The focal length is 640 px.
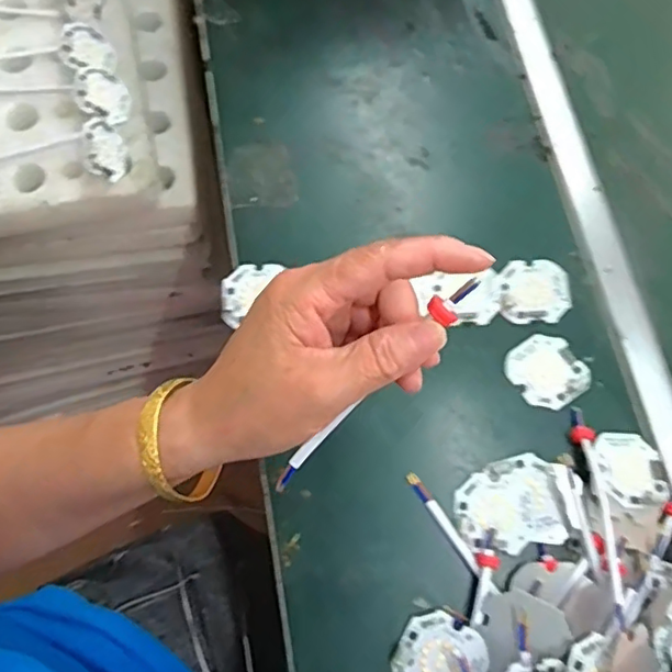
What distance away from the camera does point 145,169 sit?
533mm

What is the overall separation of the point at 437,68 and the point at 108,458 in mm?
399

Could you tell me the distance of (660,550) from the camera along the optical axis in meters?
0.38

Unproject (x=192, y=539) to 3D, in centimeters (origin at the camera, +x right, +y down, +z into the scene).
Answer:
(-12.0, 17.0, 53.4)

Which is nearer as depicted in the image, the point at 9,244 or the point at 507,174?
the point at 507,174

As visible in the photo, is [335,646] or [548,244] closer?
[335,646]

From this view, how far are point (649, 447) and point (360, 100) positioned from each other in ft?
1.07

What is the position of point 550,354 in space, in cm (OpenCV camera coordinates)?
(14.5, 1.2, 43.3)

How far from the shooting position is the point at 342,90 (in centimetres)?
50.1

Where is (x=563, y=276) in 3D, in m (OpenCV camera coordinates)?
(0.161, -0.042, 0.452)

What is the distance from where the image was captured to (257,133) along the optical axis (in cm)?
48.9

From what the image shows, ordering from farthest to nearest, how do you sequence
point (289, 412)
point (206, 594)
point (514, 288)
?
point (206, 594) → point (514, 288) → point (289, 412)

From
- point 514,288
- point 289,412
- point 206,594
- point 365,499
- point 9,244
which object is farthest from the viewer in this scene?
point 9,244

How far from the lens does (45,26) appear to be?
57.0 cm

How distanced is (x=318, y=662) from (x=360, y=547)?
0.07 m

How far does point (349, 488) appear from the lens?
1.323 feet

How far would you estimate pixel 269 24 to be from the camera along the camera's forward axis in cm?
52.2

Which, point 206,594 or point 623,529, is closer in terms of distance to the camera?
point 623,529

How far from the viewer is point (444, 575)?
382 mm

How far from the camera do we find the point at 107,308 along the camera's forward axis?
694 millimetres

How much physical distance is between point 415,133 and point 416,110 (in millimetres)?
21

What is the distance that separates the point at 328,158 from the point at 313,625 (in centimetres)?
32.5

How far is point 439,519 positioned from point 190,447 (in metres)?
0.19
